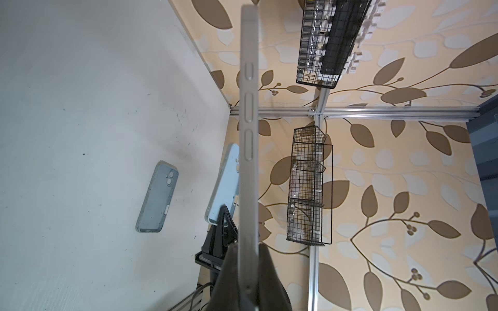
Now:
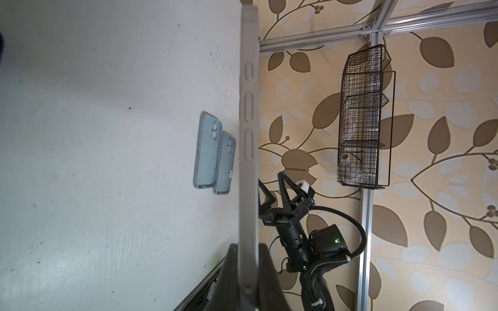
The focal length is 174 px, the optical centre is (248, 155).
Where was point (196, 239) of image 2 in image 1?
[126, 288]
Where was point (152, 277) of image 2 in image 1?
out of view
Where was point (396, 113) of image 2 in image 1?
[335, 179]
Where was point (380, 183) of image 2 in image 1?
[324, 240]
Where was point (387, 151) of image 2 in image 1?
[329, 211]
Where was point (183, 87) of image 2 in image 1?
[143, 140]
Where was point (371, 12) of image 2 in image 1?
[313, 101]
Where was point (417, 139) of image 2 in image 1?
[353, 202]
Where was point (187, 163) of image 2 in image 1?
[132, 206]
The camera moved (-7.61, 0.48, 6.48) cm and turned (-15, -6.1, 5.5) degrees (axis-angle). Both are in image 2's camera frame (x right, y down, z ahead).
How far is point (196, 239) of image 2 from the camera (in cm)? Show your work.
In image 1: (126, 288)
Lens distortion: small, but non-square pixels can throw off triangulation
Depth: about 37.3 cm
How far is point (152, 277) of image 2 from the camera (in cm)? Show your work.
In image 1: out of view, so can't triangulate
Depth: about 27.2 cm
